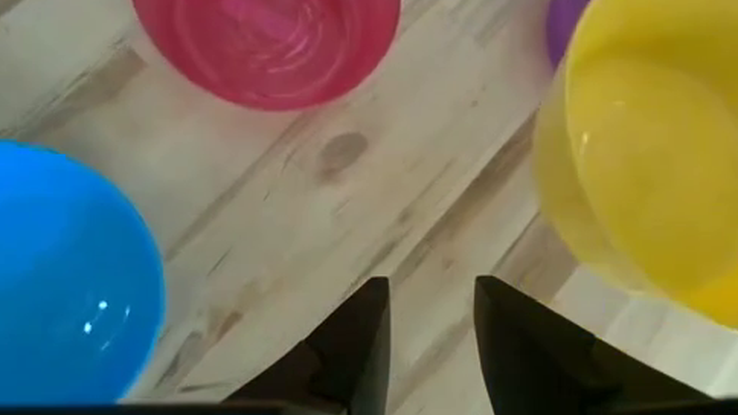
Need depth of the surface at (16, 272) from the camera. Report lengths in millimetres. 228 millimetres
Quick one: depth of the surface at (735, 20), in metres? 0.165 metres
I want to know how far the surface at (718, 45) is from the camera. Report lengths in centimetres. 17.3 centimetres
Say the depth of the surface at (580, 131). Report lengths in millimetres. 174 millimetres
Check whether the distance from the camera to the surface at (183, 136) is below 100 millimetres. no
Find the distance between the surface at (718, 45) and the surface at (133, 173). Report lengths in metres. 0.255 metres
